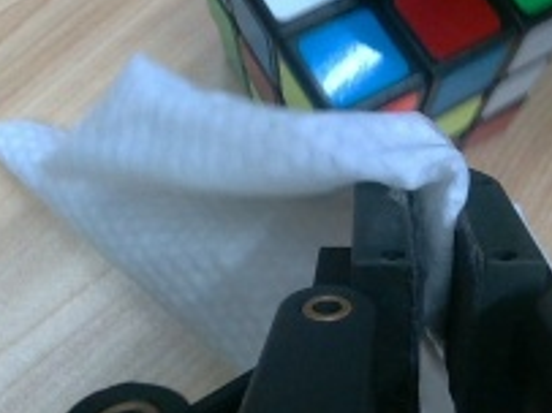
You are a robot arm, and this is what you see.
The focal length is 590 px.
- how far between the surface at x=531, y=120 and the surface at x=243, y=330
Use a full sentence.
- The surface at x=531, y=120 and the surface at x=243, y=330 are 9.2cm apart.
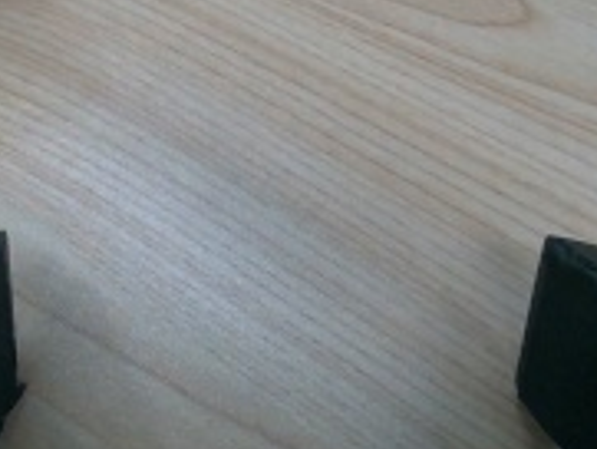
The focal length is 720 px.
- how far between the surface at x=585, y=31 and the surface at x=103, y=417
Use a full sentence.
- The surface at x=585, y=31 and the surface at x=103, y=417 are 11.4cm apart.
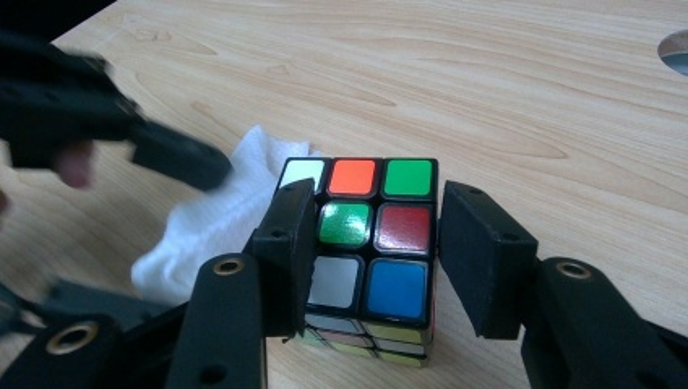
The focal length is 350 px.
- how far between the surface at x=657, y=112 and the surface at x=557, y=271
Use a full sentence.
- The surface at x=657, y=112 and the surface at x=557, y=271 are 16.7cm apart.
